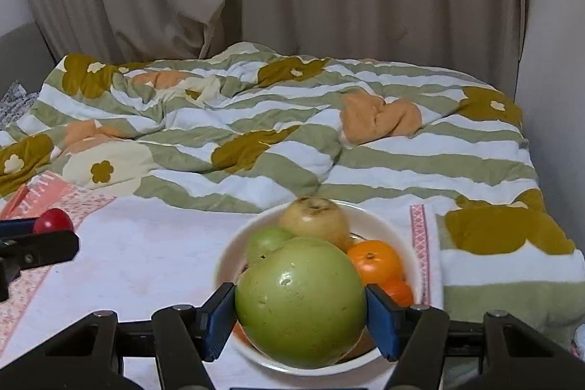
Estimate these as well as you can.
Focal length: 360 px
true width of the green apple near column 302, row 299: 4.6 cm
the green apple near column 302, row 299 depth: 11.8 cm
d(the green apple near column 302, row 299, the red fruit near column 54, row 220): 15.8 cm
